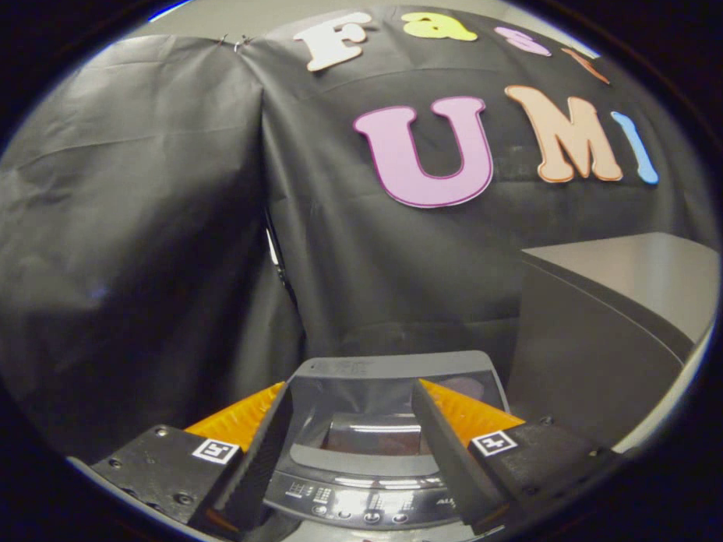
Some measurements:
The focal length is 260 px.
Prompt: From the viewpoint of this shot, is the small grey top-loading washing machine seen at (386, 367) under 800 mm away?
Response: Yes

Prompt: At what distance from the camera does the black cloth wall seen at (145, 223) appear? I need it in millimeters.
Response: 279 mm

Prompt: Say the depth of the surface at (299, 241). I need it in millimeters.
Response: 536 mm

